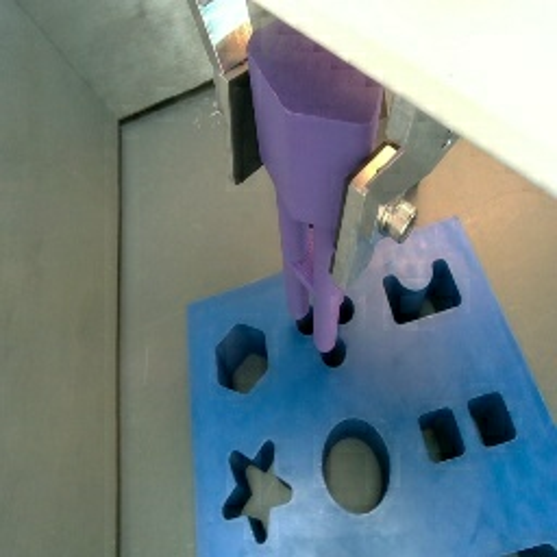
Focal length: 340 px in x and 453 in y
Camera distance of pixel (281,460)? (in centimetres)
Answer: 22.6 cm
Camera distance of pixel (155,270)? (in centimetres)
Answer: 36.6 cm
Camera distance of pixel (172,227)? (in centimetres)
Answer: 38.6 cm
